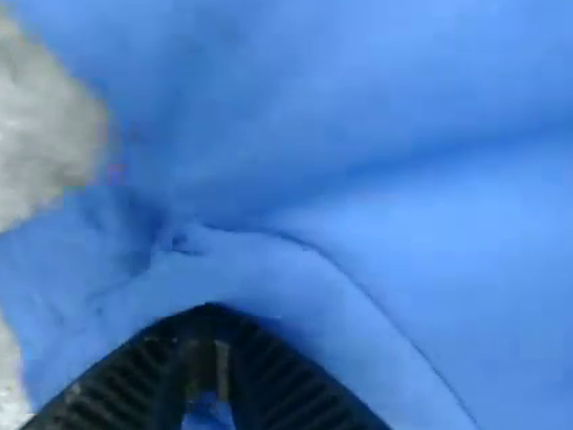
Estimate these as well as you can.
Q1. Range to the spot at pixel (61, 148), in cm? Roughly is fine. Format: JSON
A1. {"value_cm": 11}

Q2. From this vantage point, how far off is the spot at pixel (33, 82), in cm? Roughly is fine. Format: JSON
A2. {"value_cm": 11}

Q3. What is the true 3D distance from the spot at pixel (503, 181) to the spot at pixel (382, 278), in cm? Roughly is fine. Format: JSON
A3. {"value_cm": 3}

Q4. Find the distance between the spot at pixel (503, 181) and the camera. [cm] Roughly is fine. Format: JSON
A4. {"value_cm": 11}

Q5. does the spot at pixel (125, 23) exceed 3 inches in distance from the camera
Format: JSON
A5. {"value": true}

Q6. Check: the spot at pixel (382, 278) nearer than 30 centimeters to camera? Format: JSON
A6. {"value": true}

